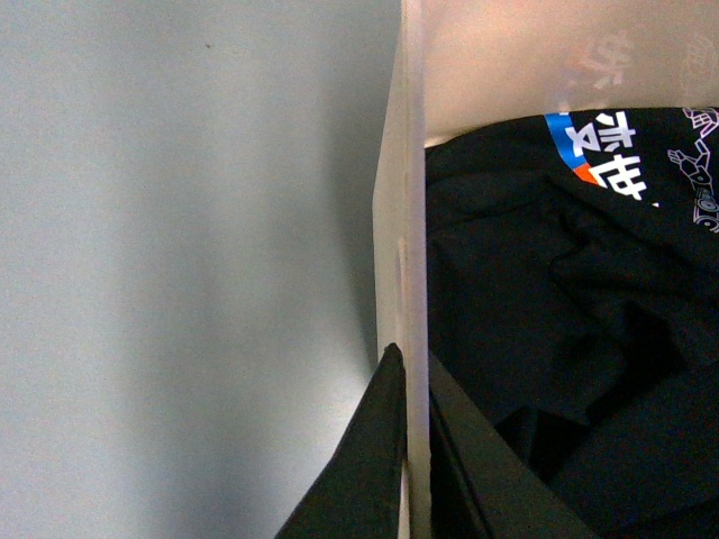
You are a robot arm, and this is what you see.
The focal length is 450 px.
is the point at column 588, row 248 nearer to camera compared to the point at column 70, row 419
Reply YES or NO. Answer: YES
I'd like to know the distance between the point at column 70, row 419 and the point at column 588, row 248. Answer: 34.0 cm
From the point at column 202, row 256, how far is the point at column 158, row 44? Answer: 15.9 cm
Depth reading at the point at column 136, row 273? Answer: 30.7 cm
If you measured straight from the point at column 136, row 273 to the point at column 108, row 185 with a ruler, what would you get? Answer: 6.7 cm
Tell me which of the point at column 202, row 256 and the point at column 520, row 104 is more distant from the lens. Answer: the point at column 202, row 256
